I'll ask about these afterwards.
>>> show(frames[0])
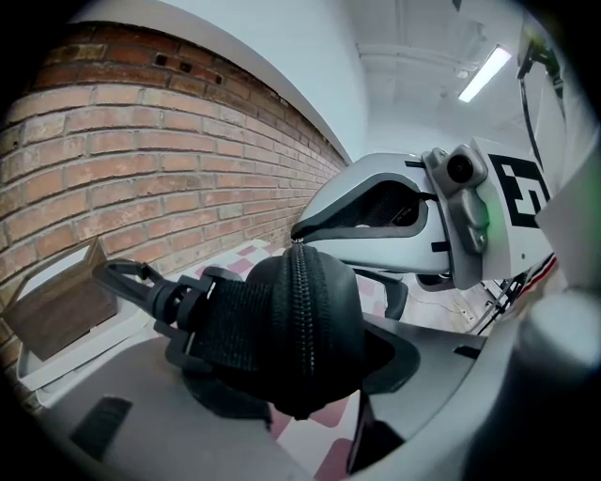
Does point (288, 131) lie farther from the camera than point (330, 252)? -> yes
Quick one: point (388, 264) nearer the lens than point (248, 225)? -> yes
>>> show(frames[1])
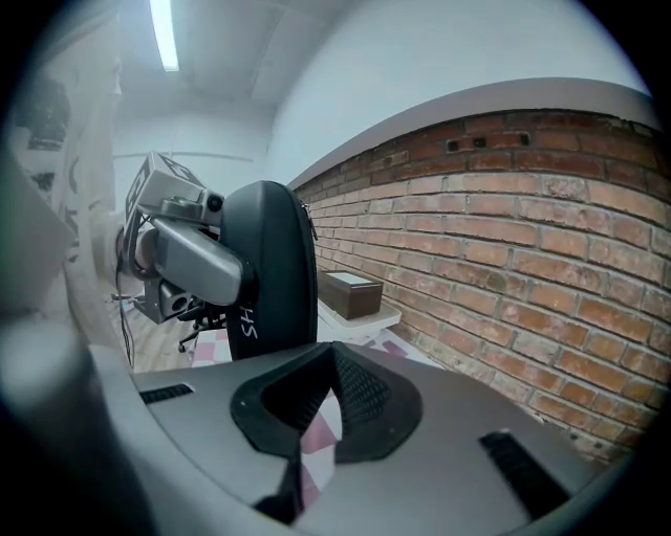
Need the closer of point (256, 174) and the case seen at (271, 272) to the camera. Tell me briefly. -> The case seen at (271, 272), it seems.
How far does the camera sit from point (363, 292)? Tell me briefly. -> Point (363, 292) sits about 420 mm away.
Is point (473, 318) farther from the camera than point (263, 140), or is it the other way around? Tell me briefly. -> Point (263, 140) lies farther out.
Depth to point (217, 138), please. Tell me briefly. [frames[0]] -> It's 360 mm away.
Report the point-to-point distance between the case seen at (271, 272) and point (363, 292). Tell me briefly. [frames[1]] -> It's about 362 mm.
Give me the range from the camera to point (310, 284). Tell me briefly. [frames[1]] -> About 87 mm from the camera.
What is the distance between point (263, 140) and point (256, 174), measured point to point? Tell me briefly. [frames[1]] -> Estimated: 612 mm.
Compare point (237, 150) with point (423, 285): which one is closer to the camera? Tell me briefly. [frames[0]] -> Point (423, 285) is in front.
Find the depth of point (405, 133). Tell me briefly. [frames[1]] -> It's 394 mm away.
